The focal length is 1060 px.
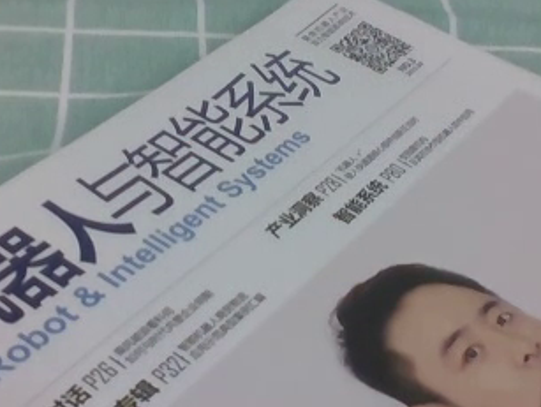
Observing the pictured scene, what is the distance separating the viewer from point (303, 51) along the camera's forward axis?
368 millimetres

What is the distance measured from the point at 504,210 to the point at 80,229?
0.12m

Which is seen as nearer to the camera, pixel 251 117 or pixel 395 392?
pixel 395 392

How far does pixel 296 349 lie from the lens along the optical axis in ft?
0.88

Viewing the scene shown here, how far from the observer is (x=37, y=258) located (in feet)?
0.92

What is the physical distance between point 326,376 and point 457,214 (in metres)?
0.08

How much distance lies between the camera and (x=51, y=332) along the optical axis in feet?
0.86

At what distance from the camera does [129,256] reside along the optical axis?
28.5 centimetres

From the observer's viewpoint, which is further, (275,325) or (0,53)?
(0,53)

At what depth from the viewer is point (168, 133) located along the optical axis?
32.8 cm

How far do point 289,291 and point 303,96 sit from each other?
0.293 feet

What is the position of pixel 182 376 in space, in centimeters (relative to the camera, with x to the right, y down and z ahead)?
(-2.1, 4.2, 25.6)

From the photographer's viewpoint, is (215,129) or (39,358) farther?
(215,129)

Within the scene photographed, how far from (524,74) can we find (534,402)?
144 mm

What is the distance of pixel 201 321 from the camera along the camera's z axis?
27.0cm

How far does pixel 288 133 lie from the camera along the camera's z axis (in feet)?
1.09

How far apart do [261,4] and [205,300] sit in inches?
6.88

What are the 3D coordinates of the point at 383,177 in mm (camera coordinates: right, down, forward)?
(34, -8, 323)

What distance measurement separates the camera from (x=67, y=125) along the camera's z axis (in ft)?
1.12

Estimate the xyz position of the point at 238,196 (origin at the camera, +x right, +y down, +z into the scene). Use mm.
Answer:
(-9, -2, 309)

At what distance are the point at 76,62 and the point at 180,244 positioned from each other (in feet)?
0.36
